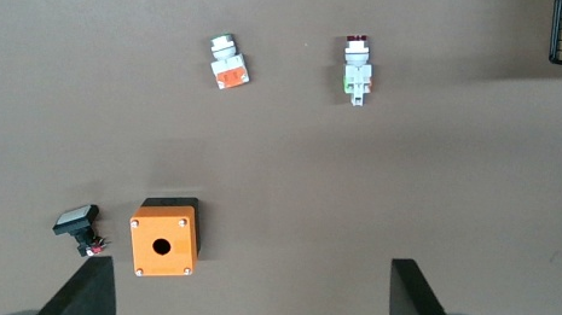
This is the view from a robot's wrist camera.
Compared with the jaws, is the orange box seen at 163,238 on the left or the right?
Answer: Left.
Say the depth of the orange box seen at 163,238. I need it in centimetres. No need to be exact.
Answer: 57 cm.
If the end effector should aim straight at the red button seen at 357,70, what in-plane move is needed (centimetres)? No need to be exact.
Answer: 10 cm right / 7 cm up.
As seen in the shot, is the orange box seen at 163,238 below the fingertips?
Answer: No.
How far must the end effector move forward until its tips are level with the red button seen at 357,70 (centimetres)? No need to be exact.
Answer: 40 cm.
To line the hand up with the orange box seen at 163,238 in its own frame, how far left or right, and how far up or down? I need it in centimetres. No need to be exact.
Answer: 13 cm left / 13 cm down.
